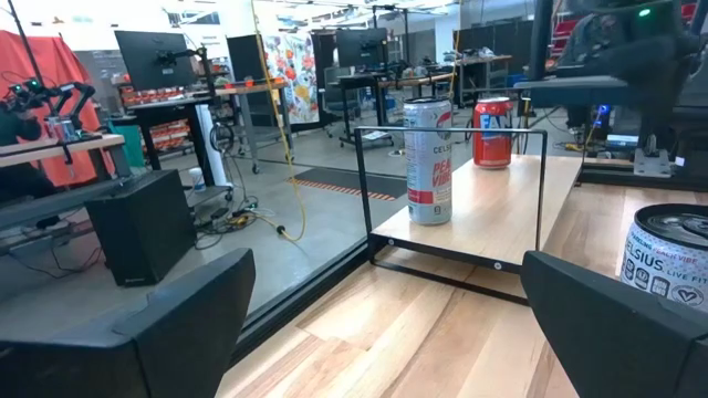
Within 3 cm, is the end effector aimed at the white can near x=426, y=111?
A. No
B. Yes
A

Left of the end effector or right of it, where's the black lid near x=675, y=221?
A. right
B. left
A

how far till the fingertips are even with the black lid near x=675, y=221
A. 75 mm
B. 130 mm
A

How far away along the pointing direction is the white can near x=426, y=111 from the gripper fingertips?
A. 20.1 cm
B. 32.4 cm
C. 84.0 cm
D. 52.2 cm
B

